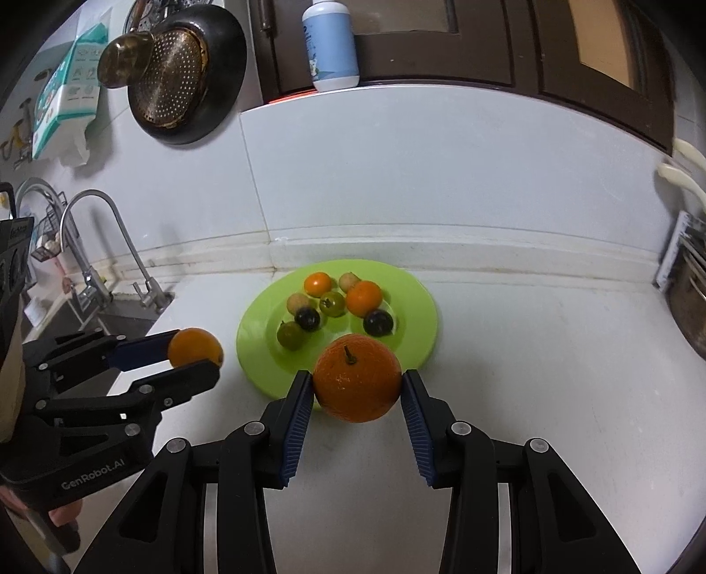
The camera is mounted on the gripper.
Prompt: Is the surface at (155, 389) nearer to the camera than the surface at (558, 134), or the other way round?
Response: surface at (155, 389)

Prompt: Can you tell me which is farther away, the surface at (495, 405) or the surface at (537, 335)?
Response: surface at (537, 335)

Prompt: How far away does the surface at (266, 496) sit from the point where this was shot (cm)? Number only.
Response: 16.7

